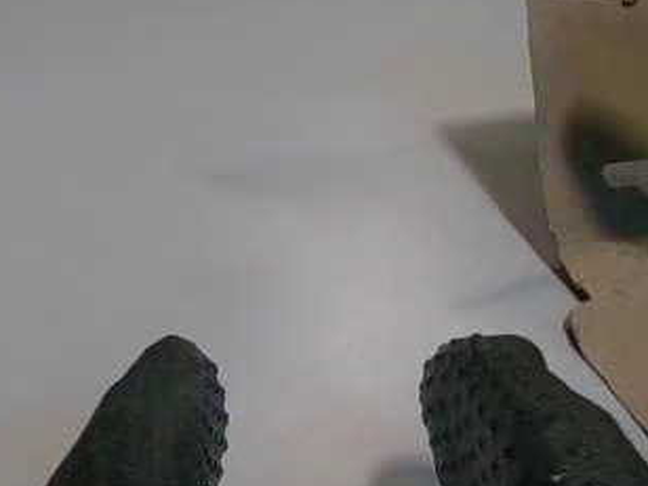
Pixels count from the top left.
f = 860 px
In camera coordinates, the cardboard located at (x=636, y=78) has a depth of 19.8 cm.
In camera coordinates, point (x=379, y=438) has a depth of 14.1 cm.
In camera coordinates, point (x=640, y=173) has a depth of 19.9 cm.
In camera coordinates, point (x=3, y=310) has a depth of 15.9 cm.
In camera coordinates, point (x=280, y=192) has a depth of 19.8 cm.
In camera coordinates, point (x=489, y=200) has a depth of 20.2 cm.
